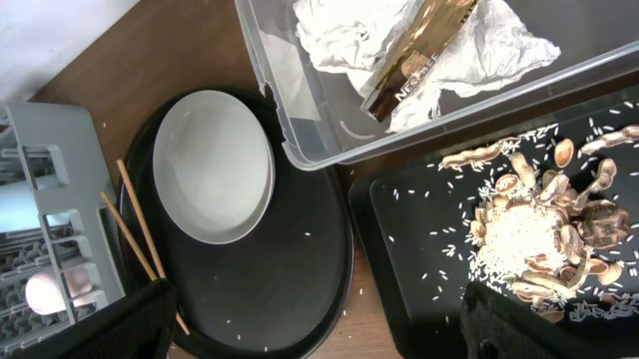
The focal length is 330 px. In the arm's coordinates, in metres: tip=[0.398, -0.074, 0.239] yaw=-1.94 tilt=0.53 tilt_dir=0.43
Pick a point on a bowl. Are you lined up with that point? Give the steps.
Bowl: pixel (214, 170)
Spot straight below the gripper: (414, 199)
Error right in the image ≈ -0.247 m
Error up in the image ≈ 0.024 m
Image right, in the arm's axes = (cos(yaw), sin(yaw)) = (cos(-1.94), sin(-1.94)) = (-0.361, -0.933)
Image up, in the arm's axes = (-sin(yaw), cos(yaw)) = (0.933, -0.361)
Move = error right · image right + error up · image up = -0.247 · (-0.361, -0.933) + 0.024 · (0.933, -0.361) = (0.112, 0.222) m
Target = tip + move = (0.398, -0.074) + (0.112, 0.222) = (0.510, 0.148) m
Distance to move = √(0.112² + 0.222²) = 0.249 m
Lined up (within 0.02 m)? 0.249 ≥ 0.02, so no
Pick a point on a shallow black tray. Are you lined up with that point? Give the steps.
Shallow black tray: pixel (402, 218)
Spot straight below the gripper: (414, 199)
Error right in the image ≈ -0.011 m
Error up in the image ≈ -0.019 m
Image right, in the arm's axes = (cos(yaw), sin(yaw)) = (cos(-1.94), sin(-1.94)) = (-0.361, -0.933)
Image up, in the arm's axes = (-sin(yaw), cos(yaw)) = (0.933, -0.361)
Move = error right · image right + error up · image up = -0.011 · (-0.361, -0.933) + (-0.019) · (0.933, -0.361) = (-0.014, 0.017) m
Target = tip + move = (0.398, -0.074) + (-0.014, 0.017) = (0.384, -0.057) m
Distance to move = √((-0.014)² + 0.017²) = 0.022 m
Lined up (within 0.02 m)? 0.022 ≥ 0.02, so no
